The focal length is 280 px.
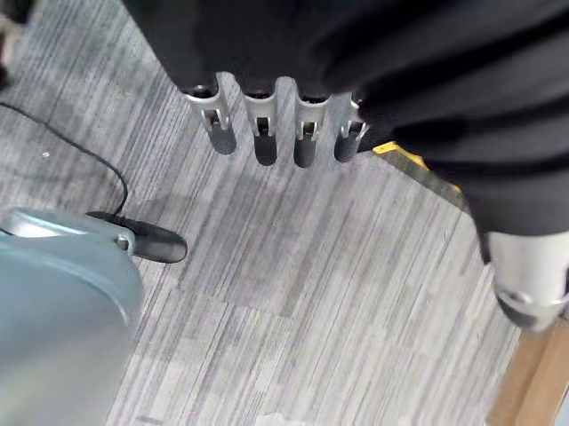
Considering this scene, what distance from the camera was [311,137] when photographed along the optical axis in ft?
0.52

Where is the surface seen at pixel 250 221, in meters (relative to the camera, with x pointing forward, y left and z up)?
(0.612, 0.090, 0.015)

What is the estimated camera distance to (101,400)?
0.729ft

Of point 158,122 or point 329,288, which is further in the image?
point 329,288

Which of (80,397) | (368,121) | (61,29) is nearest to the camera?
(368,121)

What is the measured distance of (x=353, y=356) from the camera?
779 mm

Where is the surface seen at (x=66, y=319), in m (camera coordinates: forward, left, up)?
(0.181, 0.146, -0.059)

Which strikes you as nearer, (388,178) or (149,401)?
(149,401)

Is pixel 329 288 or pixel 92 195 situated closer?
pixel 92 195

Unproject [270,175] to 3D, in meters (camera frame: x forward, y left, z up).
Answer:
(0.611, 0.044, 0.117)

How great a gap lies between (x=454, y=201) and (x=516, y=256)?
894 mm

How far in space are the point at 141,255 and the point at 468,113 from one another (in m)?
0.59

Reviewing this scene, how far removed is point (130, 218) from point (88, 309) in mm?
379

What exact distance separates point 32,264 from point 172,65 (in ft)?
0.62

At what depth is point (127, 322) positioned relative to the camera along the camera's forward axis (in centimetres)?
26.0

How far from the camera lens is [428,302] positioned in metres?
0.87

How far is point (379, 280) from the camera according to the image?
30.33 inches

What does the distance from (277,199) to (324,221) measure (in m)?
0.13

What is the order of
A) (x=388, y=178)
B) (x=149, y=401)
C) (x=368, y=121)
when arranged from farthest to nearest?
(x=388, y=178)
(x=149, y=401)
(x=368, y=121)

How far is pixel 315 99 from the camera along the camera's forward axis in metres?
0.12

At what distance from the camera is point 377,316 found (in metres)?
0.79

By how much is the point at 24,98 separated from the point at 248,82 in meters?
0.60

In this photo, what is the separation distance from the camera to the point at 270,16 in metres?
0.06
